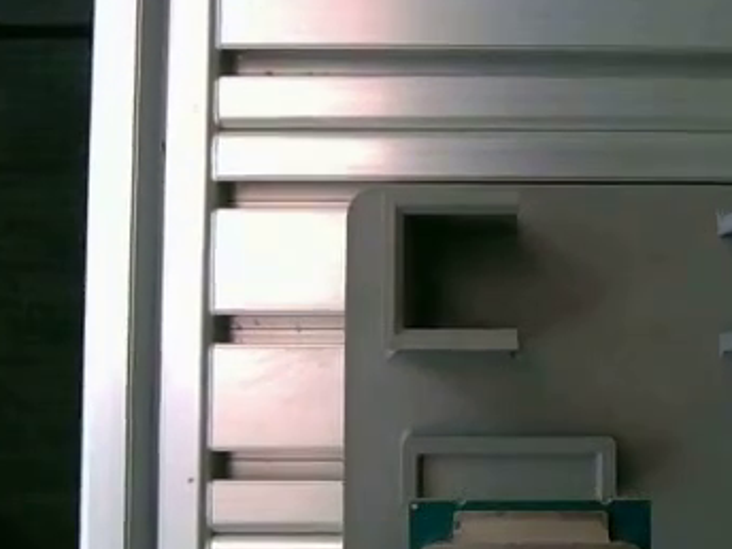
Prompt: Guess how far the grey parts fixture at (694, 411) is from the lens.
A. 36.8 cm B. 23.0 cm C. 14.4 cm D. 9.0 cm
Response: B

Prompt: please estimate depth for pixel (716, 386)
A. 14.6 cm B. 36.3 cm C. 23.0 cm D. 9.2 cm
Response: C

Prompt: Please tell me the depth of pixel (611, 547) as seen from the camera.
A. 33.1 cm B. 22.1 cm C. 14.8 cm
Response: C

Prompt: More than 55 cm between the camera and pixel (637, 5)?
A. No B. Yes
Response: A

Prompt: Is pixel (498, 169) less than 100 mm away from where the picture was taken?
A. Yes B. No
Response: B

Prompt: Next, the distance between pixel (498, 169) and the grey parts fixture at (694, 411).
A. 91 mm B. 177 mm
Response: A

